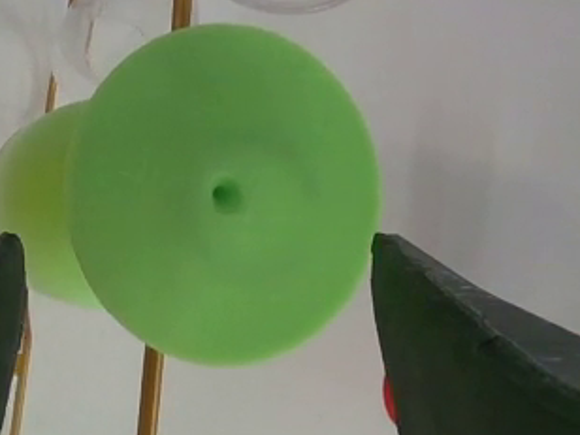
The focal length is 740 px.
Looking at this photo, would you say the spot at (66, 6) is nearer to the camera than the spot at (466, 418)? Answer: No.
Which has the lower depth value, the spot at (290, 193) or the spot at (460, 100)? Answer: The spot at (290, 193) is in front.
Between the spot at (270, 106) and the spot at (134, 407), what's closest to the camera? Answer: the spot at (270, 106)
the depth at the spot at (176, 306)? Answer: It's 16 centimetres away.
Compute the norm of the vector from the spot at (460, 100) to the spot at (270, 106). Answer: Just about 50 centimetres.
